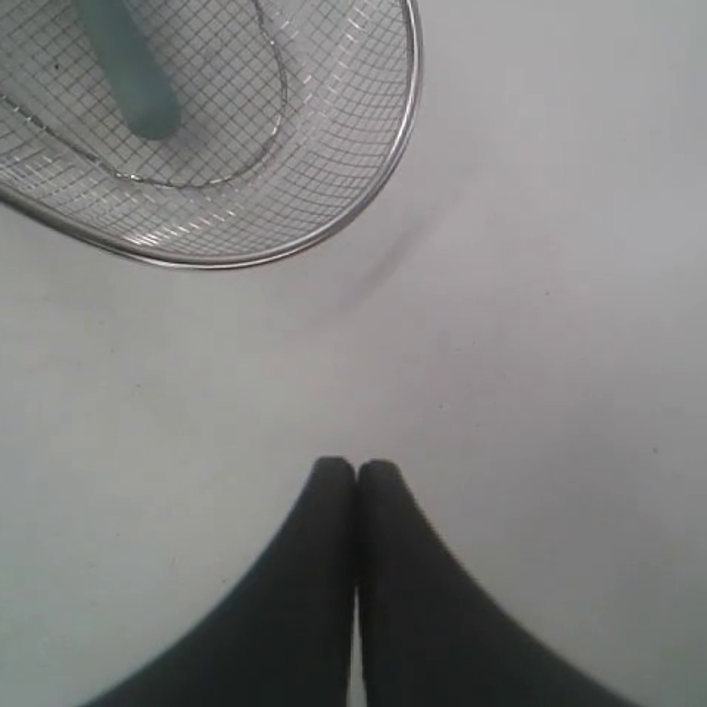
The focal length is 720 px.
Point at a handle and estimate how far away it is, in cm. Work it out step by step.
Pixel: (140, 87)
Endpoints: (107, 75), (152, 56)
Size in pixels = √((152 - 107)² + (75 - 56)²) = 49 px
True size ≈ 2.1 cm
Depth = focal length × true size / size in pixels = 720 × 2.1 / 49 = 30.9 cm
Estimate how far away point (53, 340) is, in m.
0.319
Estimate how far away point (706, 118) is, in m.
0.449
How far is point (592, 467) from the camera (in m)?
0.404
